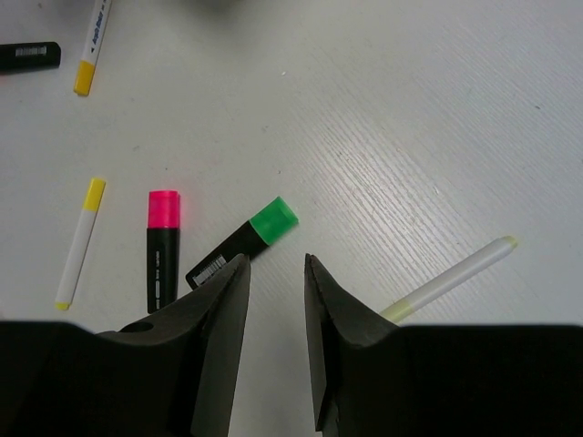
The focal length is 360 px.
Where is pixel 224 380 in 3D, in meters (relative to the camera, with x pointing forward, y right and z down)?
(0.101, -0.019, 0.045)

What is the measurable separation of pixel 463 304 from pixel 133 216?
0.289m

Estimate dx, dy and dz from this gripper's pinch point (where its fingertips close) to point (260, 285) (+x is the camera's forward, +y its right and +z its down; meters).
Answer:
(0.148, -0.019, 0.035)

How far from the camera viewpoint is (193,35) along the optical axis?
336 mm

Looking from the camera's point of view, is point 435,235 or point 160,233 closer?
point 435,235

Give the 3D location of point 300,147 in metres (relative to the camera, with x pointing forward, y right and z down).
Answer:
(0.307, 0.007, -0.065)

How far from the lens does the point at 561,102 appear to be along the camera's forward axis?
10.92 inches

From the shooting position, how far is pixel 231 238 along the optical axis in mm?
293

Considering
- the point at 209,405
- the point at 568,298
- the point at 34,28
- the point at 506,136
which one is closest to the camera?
the point at 209,405

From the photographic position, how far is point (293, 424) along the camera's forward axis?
11.03 inches

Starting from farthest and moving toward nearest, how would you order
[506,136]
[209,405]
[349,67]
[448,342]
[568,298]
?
[349,67]
[506,136]
[568,298]
[209,405]
[448,342]

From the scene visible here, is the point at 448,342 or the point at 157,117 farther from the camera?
the point at 157,117

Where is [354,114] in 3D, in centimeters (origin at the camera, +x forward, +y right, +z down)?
(30.3, 5.4, -9.3)

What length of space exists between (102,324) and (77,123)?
19.5 cm

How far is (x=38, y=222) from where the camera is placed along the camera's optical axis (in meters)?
0.339

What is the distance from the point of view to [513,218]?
273 millimetres

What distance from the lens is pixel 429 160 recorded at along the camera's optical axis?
28.8 cm

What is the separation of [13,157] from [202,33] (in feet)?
0.743

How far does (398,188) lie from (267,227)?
111 millimetres

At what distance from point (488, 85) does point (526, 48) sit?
42 mm

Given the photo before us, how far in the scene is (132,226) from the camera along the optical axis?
323mm

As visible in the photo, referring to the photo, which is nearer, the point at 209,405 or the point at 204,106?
the point at 209,405

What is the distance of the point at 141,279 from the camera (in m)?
0.315

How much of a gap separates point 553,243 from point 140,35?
1.335ft

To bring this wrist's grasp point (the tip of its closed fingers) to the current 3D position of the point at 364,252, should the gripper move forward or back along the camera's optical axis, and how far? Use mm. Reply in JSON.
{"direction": "forward", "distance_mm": 138}

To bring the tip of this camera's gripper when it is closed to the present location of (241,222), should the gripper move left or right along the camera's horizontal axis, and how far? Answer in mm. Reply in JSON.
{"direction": "left", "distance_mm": 37}

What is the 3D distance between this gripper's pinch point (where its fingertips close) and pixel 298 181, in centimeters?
16.3
